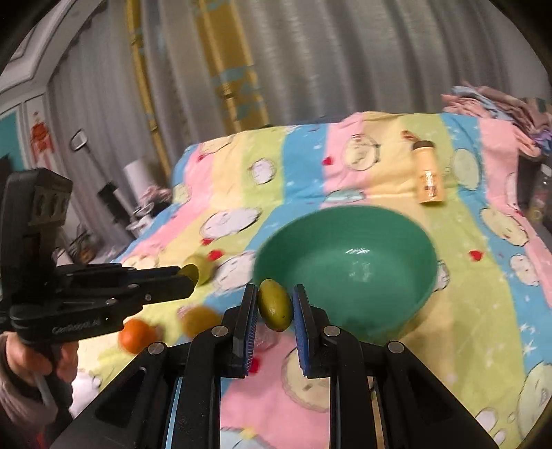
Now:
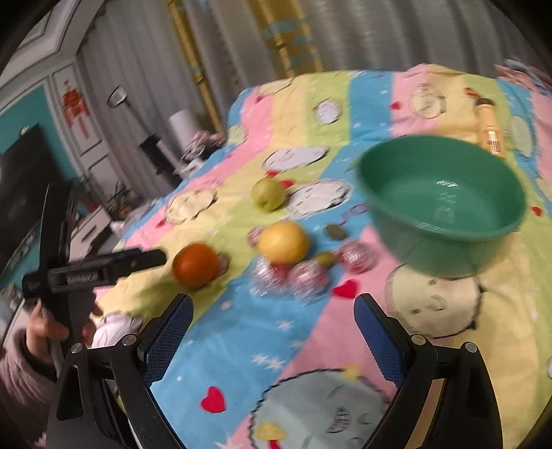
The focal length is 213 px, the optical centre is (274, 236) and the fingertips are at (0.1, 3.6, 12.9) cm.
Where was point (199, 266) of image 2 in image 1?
[137, 340]
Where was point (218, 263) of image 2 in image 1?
[155, 334]
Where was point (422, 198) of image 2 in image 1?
[334, 268]
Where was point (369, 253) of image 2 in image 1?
[268, 336]
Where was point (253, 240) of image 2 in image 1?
[180, 317]
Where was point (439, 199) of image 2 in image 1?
[352, 267]
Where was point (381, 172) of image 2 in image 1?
[293, 248]
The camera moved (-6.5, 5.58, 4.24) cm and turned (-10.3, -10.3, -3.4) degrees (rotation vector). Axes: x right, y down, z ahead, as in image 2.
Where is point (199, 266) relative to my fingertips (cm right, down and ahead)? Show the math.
Match in image 1: (137, 340)
Lens distortion: too large to triangulate
Depth by eye ≈ 24.2 cm
Right of the camera ≈ -9.0 cm
Down from the camera ≈ 3.6 cm
From the fingertips = (right, down, depth) - fingertips = (-9.0, 3.6, 24.2) - (0.1, 3.6, 12.9) = (-9.1, 0.0, 11.3) cm
Between the fingers? no
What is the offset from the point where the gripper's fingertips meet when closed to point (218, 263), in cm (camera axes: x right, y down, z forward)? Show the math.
Match in image 1: (155, 334)
Lens distortion: too large to triangulate
Depth by eye ≈ 26.6 cm
Right of the camera ≈ -7.3 cm
Down from the camera ≈ 3.5 cm
From the fingertips = (right, down, depth) - fingertips = (-7.3, 3.5, 26.6) - (0.1, 3.6, 12.9) = (-7.4, -0.1, 13.7) cm
Between the fingers? no
